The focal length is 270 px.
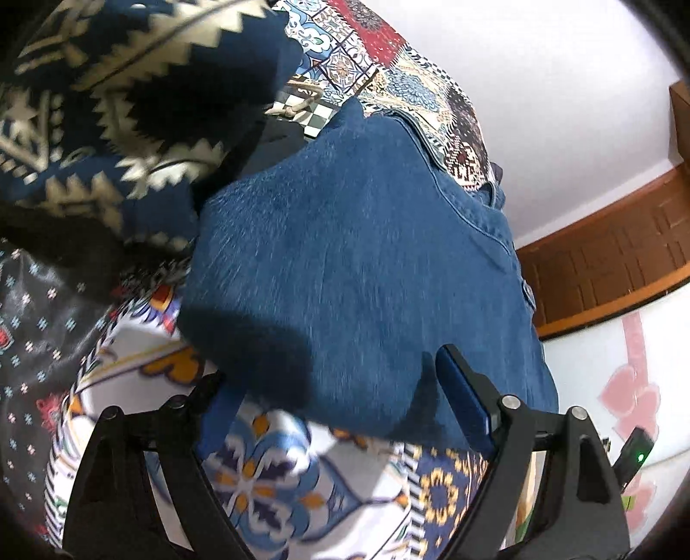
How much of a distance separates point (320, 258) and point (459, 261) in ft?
0.371

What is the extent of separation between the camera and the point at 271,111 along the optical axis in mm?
196

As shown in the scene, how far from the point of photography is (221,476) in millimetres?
75

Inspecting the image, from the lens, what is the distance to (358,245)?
0.110 meters

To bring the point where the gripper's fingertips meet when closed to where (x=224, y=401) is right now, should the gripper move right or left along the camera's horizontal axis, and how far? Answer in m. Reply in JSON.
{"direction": "left", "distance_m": 0.040}

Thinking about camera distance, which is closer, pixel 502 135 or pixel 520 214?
pixel 502 135

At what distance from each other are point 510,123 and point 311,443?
5.407ft

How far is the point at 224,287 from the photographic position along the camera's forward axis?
0.248ft

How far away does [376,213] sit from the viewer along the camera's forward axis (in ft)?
0.399

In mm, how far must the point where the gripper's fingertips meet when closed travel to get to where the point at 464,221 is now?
141

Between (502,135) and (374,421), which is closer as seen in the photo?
(374,421)

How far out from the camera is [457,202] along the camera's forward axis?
19.9 cm

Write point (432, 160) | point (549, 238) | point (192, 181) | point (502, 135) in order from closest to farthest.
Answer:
point (192, 181), point (432, 160), point (502, 135), point (549, 238)

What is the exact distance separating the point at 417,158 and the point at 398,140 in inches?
0.88

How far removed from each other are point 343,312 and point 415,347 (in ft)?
0.144

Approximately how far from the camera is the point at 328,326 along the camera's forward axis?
94 millimetres

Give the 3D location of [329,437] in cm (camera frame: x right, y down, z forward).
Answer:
(-0.7, 7.5, 10.7)

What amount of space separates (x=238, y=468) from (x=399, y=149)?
190 millimetres

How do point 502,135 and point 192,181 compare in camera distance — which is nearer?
point 192,181

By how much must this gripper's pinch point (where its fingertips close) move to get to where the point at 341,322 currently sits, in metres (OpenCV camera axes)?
(-0.001, -0.018, -0.032)

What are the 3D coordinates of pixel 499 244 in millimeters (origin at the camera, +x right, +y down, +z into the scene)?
(146, -32, 218)

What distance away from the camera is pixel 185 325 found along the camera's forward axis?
2.91 inches

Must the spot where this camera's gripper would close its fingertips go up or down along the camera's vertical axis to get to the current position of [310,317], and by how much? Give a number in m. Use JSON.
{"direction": "up", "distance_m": 0.021}

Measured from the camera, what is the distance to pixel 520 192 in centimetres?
149.7

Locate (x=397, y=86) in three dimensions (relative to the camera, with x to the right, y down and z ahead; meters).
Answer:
(0.095, -0.348, 0.381)

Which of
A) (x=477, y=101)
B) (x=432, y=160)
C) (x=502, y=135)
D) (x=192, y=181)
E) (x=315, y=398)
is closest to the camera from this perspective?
(x=192, y=181)

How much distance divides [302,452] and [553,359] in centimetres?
132.3
